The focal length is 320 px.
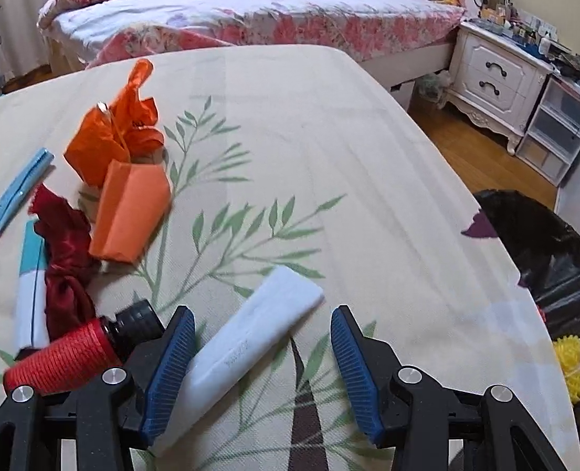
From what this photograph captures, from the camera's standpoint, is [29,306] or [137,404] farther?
[29,306]

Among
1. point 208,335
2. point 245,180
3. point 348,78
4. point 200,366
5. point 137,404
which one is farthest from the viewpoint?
point 348,78

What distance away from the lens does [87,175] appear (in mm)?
147

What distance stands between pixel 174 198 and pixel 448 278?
15.4cm

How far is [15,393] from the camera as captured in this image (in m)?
0.053

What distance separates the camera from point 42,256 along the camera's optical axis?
13.1 centimetres

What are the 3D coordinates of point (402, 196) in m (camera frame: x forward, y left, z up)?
(0.185, -0.067, 0.023)

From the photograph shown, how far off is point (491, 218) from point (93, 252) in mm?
374

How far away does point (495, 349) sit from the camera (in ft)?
0.410

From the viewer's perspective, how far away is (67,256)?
4.54 inches

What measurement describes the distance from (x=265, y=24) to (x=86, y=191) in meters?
0.644

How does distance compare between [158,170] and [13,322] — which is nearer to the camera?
[13,322]

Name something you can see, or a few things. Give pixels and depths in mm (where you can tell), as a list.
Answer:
- red thread spool [69, 357]
- orange plastic bag [116, 131]: 157 mm
- flat white packet [247, 352]: 113 mm
- black bag [572, 294]
- white nightstand [494, 79]: 1296 mm
- teal-and-white packet [32, 284]: 116 mm

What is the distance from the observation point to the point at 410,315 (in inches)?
5.35

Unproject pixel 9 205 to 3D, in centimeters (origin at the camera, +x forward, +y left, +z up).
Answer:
(15.3, 18.3, 2.0)

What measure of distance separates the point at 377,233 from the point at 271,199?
6.0 cm

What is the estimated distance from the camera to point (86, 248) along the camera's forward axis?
12.5 centimetres

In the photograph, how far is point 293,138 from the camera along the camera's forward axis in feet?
0.710
